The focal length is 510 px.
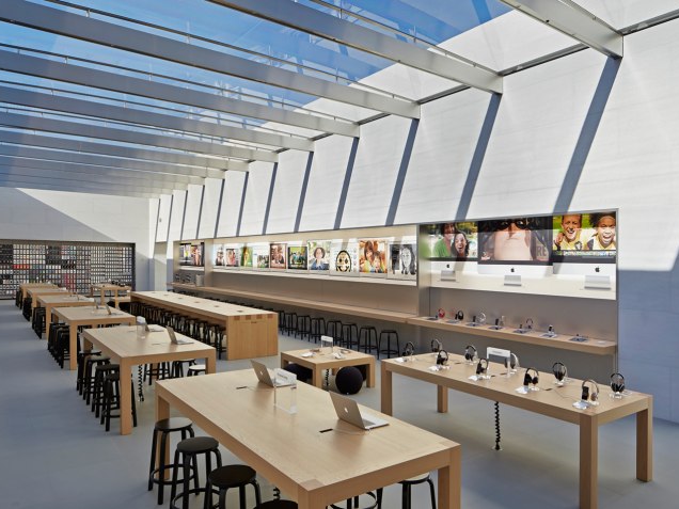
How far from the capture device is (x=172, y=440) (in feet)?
15.5

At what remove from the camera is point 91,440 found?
485cm

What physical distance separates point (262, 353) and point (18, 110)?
20.7 ft

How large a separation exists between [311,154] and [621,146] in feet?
23.1

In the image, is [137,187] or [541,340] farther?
[137,187]

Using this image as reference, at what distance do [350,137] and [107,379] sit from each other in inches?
260

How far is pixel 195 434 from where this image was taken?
480cm

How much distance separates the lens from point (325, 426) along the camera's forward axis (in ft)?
9.36

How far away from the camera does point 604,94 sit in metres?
5.97

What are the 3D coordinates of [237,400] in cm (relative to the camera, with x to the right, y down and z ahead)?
(-67, 96, 337)

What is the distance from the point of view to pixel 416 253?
882 centimetres

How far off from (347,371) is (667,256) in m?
3.81

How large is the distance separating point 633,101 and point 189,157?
10.2 m

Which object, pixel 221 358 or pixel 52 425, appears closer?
pixel 52 425

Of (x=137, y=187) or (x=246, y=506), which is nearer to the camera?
(x=246, y=506)

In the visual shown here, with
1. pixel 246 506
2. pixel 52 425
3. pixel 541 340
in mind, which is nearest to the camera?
pixel 246 506

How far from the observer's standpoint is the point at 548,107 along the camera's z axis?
21.6ft

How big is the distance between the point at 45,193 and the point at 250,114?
15.6 metres

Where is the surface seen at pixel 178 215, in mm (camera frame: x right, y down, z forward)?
(-5973, -1471, 19077)

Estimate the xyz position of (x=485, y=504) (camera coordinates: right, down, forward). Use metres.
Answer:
(1.00, 1.71, 3.47)

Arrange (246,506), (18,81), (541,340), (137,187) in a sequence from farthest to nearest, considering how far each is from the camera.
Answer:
1. (137,187)
2. (18,81)
3. (541,340)
4. (246,506)

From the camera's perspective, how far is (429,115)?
27.6 feet

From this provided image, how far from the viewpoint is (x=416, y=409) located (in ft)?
18.8
